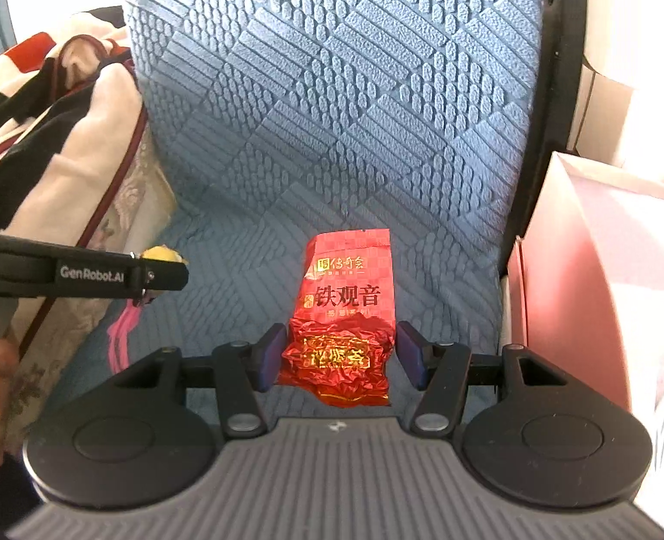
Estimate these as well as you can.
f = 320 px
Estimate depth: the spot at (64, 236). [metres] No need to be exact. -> Close to 0.22 metres.
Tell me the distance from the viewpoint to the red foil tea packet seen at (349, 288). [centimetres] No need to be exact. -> Approximately 16 centimetres.
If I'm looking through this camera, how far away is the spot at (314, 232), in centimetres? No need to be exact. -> I'd estimate 31 centimetres.
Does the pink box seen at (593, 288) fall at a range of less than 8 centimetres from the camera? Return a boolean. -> False
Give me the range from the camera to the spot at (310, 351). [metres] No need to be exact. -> Its depth is about 0.13 metres.
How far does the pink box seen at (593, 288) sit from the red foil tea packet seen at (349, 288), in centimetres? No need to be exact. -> It's about 12 centimetres.
